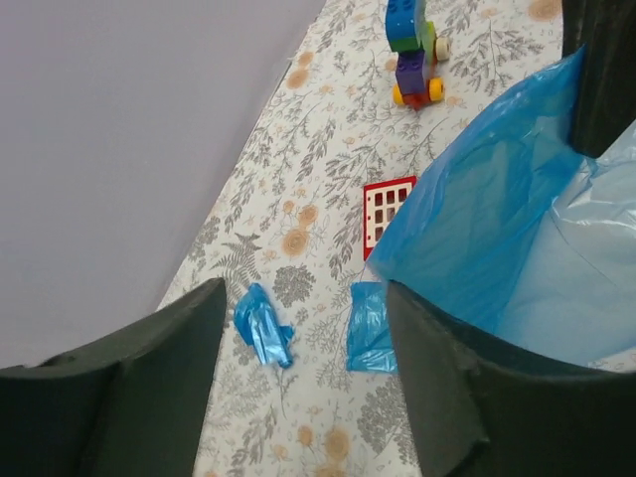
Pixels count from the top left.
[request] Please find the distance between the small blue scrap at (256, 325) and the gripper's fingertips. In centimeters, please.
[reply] 35.4 cm.
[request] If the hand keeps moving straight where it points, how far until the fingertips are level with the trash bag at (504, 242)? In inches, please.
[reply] 0.6 in.
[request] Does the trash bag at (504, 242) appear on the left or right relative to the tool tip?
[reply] Right.
